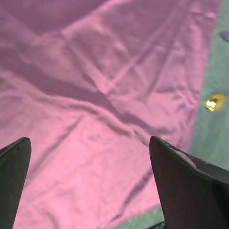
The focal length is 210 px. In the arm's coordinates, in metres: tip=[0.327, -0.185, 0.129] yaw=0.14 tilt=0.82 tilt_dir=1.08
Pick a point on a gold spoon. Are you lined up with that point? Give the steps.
Gold spoon: at (220, 99)
Where the gripper would land if it went straight down: (36, 110)
Gap right in the picture: about 0.430 m
Gap up in the picture: about -0.026 m (as if seen from straight overhead; perspective puts the point's pixel above the landing spot)
Picture right, in the arm's axes = (cos(yaw), sin(yaw)) = (cos(0.14), sin(0.14)) = (0.990, 0.140)
Picture up, in the arm's axes = (-sin(yaw), cos(yaw)) = (-0.140, 0.990)
Move = gap right * picture right + gap up * picture up = 0.430 * (0.990, 0.140) + (-0.026) * (-0.140, 0.990) = (0.429, 0.034) m
New position = tip + move = (0.327, -0.185) + (0.429, 0.034) = (0.756, -0.151) m
Distance to move = sqrt(0.429^2 + 0.034^2) = 0.430 m
Lined up (within 0.02 m)? 0.430 >= 0.02, so no
